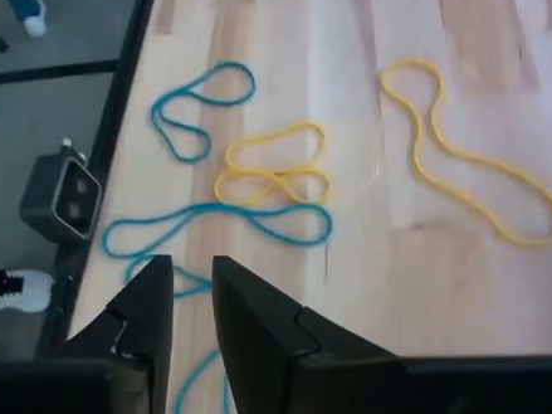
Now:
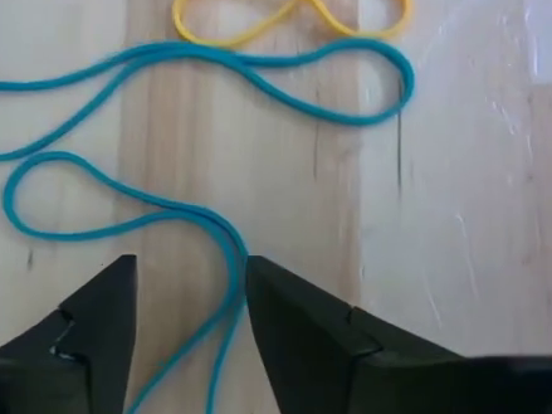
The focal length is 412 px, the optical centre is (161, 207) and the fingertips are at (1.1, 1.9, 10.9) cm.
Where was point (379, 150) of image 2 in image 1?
[316, 258]
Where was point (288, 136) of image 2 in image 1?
[270, 250]
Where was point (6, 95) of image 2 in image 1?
[129, 225]
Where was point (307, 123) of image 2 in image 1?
[279, 244]
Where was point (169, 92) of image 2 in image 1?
[211, 226]
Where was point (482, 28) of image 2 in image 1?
[368, 199]
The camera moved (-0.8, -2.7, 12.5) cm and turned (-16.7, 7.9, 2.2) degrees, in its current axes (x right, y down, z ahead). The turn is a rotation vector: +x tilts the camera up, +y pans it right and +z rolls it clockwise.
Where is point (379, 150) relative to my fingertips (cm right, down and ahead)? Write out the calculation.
In image 1: (316, 258)
Lens distortion: small
With the camera's turn undone = (316, 258) rotated by (16.7, -7.9, -2.2) degrees = (254, 132)
Shift in x = 254 - 379 = -125 px
Pixels from centre = 254 - 161 = 93 px
Depth = (focal length * move right - pixels from centre * move ahead) / shift = (412 * (-0.8) - 93 * 12.5) / (-125) = (-329.6 - 1162.5) / (-125) = -1492.1 / (-125) = 11.9 cm
Right of the camera = (x - centre x) * depth / focal length = (379 - 161) * 11.9 / 412 = 6.3 cm
Down from the camera = (y - centre y) * depth / focal length = (150 - 207) * 11.9 / 412 = -1.6 cm
From the fingertips = (right, down, depth) - fingertips = (6.3, -1.6, 11.9) - (1.1, 1.9, 10.9) = (5.2, -3.5, 1.0) cm
Between the fingers? no
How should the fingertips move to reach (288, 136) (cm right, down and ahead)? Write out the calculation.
In image 1: (270, 250)
Lens distortion: small
With the camera's turn undone = (270, 250) rotated by (16.7, -7.9, -2.2) degrees = (211, 126)
Shift in x = 211 - 288 = -77 px
Pixels from centre = 211 - 161 = 50 px
Depth = (focal length * move right - pixels from centre * move ahead) / shift = (412 * (-0.8) - 50 * 12.5) / (-77) = (-329.6 - 625) / (-77) = -954.6 / (-77) = 12.4 cm
Right of the camera = (x - centre x) * depth / focal length = (288 - 161) * 12.4 / 412 = 3.8 cm
Down from the camera = (y - centre y) * depth / focal length = (136 - 207) * 12.4 / 412 = -2.1 cm
From the fingertips = (right, down, depth) - fingertips = (3.8, -2.1, 12.4) - (1.1, 1.9, 10.9) = (2.7, -4.0, 1.5) cm
Between the fingers? no
